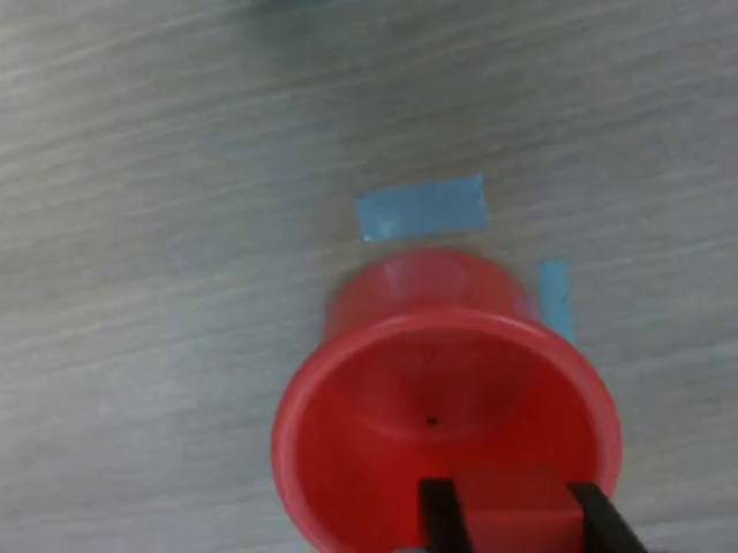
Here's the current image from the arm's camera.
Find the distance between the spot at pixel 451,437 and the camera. 27 centimeters
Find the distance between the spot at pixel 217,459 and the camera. 28 centimeters
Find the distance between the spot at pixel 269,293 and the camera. 26 centimeters
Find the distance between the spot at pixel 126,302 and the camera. 26 centimeters
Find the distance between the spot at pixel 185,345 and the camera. 26 centimeters
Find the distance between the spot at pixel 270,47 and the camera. 22 centimeters
